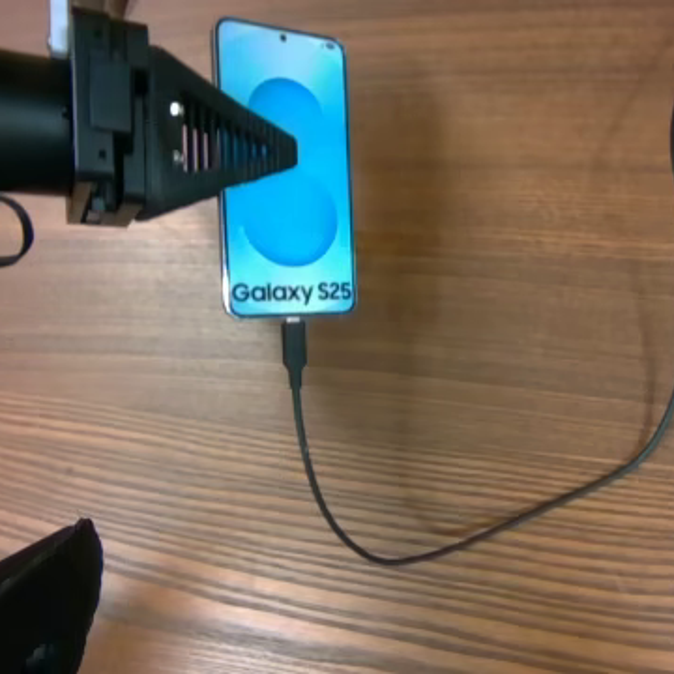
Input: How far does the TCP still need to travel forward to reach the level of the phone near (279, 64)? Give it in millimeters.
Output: about 262 mm
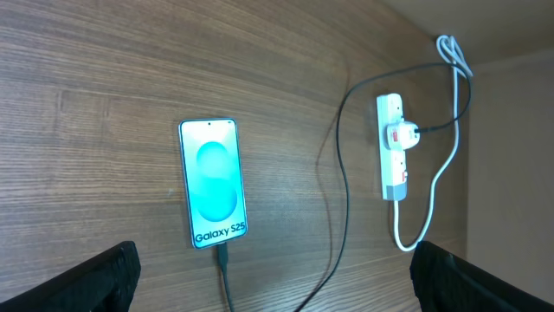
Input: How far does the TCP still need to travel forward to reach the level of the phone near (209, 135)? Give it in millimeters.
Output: about 234 mm
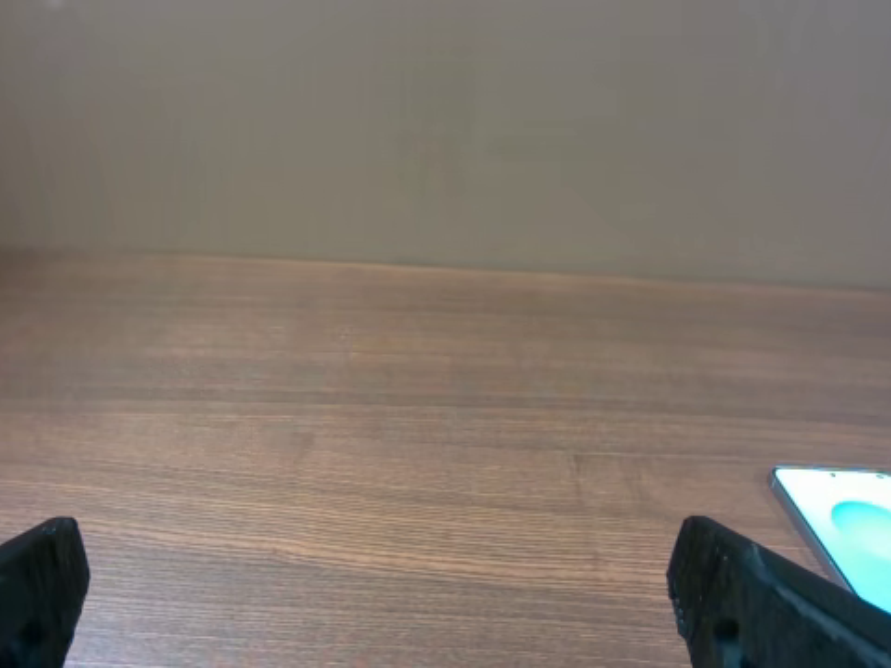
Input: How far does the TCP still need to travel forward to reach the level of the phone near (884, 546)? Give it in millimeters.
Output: about 158 mm
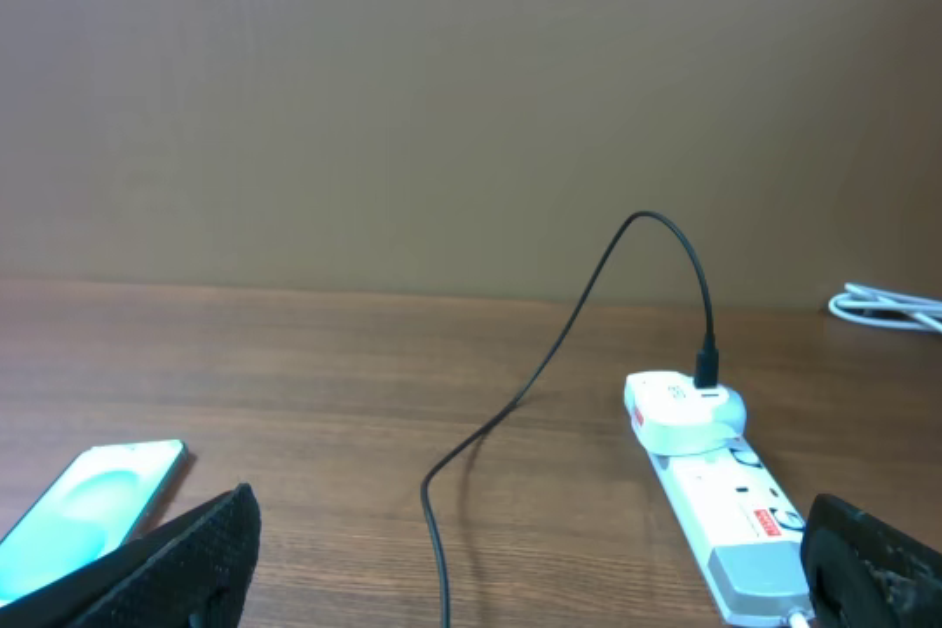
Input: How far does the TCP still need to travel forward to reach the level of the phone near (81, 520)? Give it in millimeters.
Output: about 172 mm
